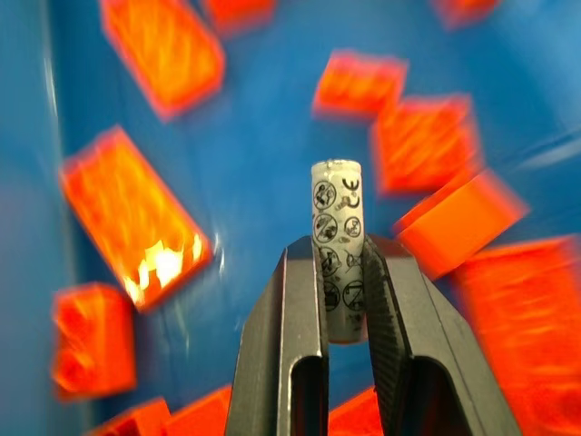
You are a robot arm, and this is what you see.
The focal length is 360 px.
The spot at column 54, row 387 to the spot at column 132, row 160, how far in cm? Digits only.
9.6
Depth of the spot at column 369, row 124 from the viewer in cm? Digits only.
16.2
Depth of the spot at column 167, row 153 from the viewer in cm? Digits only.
16.9
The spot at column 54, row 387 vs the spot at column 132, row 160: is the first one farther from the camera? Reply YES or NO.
NO
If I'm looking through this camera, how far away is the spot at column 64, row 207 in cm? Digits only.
16.5
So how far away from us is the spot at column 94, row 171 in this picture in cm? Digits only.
15.9
